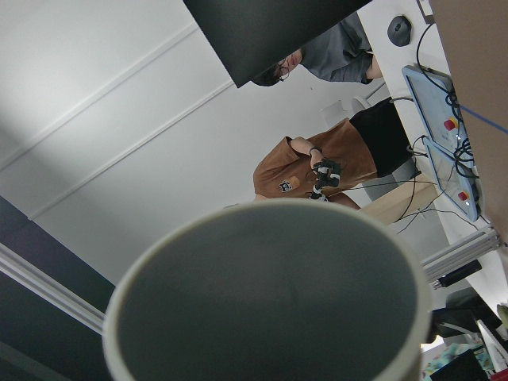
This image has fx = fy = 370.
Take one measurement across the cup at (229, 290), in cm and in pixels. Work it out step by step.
True size ≈ 9.3 cm
Edge pixels: (115, 290), (430, 290)
Apparent size = 430 - 115 = 315 px
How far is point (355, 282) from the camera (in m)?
0.130
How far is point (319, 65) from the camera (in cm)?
167.2
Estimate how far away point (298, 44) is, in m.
0.668
